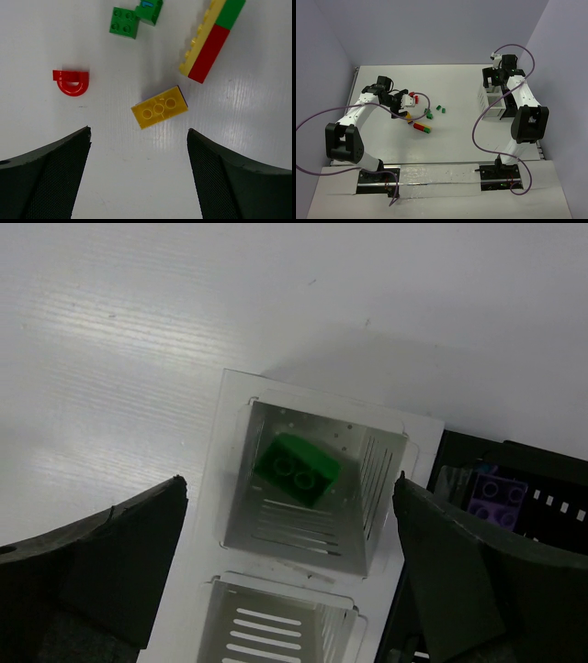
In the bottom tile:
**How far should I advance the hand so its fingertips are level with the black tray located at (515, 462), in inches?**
The axial distance from the jaws to the black tray located at (515, 462) is 0.8 inches.

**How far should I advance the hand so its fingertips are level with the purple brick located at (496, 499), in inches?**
The axial distance from the jaws to the purple brick located at (496, 499) is 1.2 inches.

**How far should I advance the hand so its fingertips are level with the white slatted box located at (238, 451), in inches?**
The axial distance from the jaws to the white slatted box located at (238, 451) is 0.9 inches.

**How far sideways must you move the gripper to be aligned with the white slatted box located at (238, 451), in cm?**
The sideways correction needed to align the end effector with the white slatted box located at (238, 451) is 2.5 centimetres to the left.

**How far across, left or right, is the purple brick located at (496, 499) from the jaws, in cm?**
In the left-right direction, the purple brick located at (496, 499) is displaced from the claw by 12.3 centimetres to the right.

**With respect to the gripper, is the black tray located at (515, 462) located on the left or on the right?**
To grasp the black tray located at (515, 462), the jaws have to slide right.

